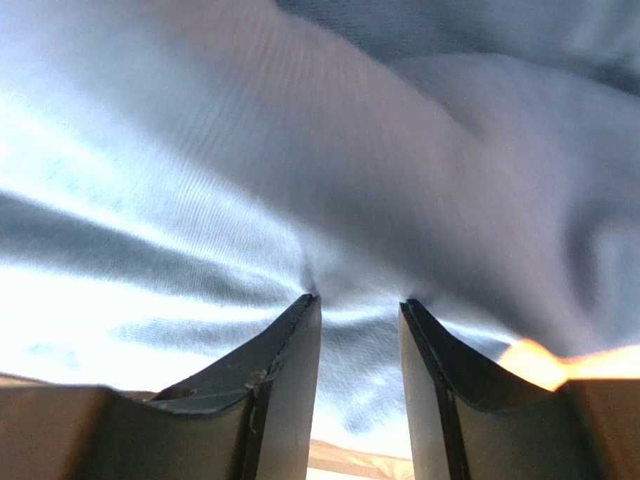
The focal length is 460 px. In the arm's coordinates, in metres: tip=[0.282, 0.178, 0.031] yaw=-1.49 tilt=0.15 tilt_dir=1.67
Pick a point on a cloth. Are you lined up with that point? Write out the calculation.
Cloth: pixel (526, 162)
Spot straight below the gripper: (358, 299)
Error right in the image ≈ 0.042 m
Error up in the image ≈ 0.050 m
Image right, in the arm's axes = (cos(yaw), sin(yaw)) = (cos(-1.49), sin(-1.49)) = (0.081, -0.997)
Image up, in the arm's axes = (-sin(yaw), cos(yaw)) = (0.997, 0.081)
Move = error right × image right + error up × image up = 0.042 × (0.081, -0.997) + 0.050 × (0.997, 0.081) = (0.053, -0.038) m
Goal = tip + move = (0.282, 0.178) + (0.053, -0.038) = (0.335, 0.140) m
Length of the move = √(0.053² + (-0.038)²) = 0.065 m
Lined up (within 0.02 m)? 0.065 ≥ 0.02, so no
